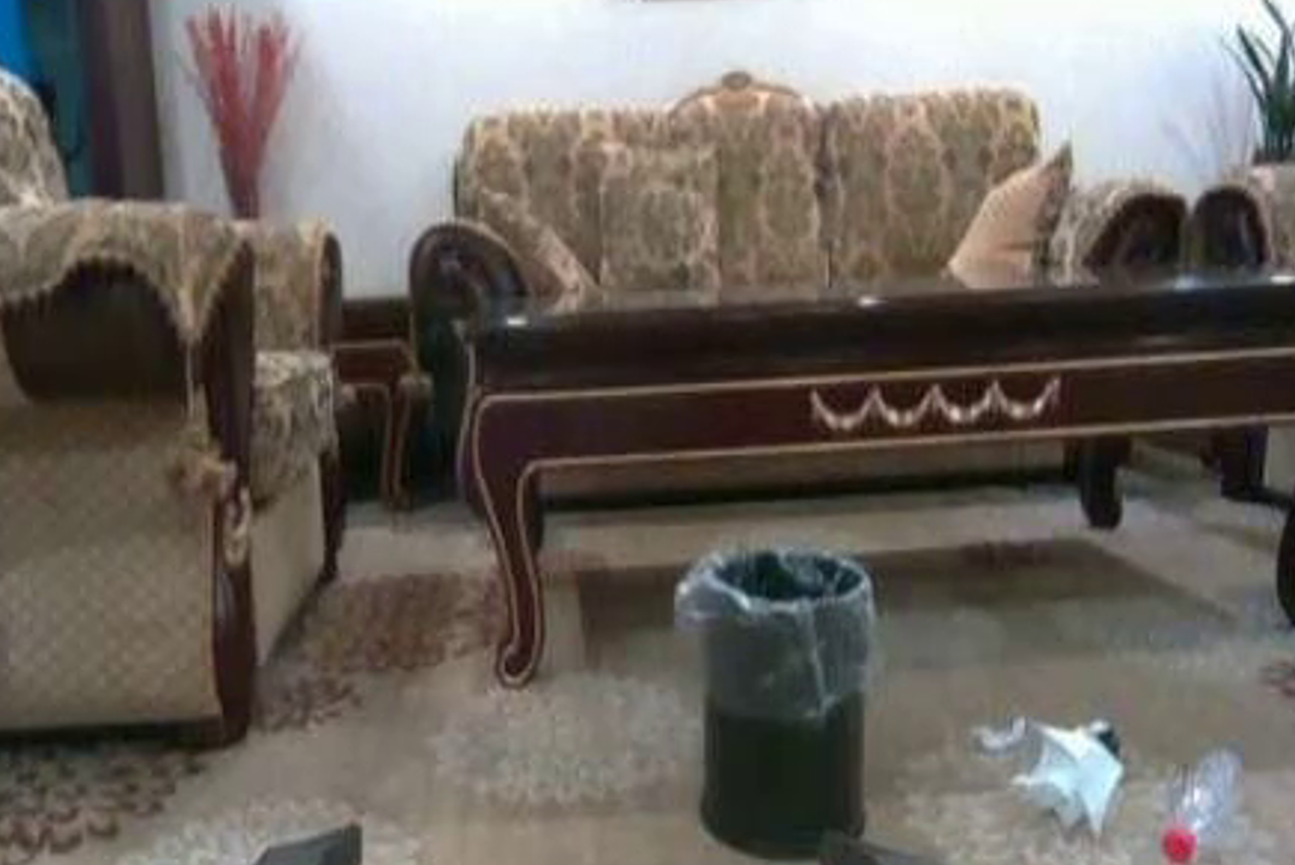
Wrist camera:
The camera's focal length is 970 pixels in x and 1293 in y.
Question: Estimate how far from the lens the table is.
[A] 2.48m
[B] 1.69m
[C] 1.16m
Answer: B

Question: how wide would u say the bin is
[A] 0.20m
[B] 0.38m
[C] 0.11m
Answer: A

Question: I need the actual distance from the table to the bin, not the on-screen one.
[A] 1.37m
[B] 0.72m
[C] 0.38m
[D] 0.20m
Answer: B

